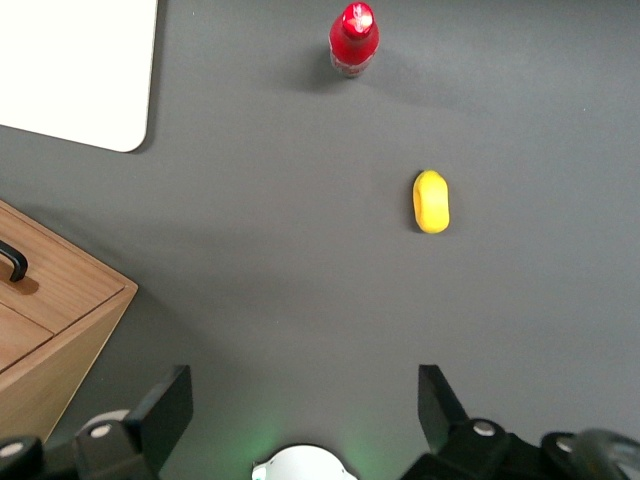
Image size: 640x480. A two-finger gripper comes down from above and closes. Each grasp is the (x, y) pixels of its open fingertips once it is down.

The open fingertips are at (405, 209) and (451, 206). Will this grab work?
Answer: Yes

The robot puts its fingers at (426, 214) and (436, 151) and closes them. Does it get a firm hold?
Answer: No

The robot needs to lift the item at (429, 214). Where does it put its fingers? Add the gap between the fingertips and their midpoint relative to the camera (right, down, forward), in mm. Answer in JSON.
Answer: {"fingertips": [[406, 203], [450, 198]], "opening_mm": 61, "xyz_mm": [142, -54, 527]}

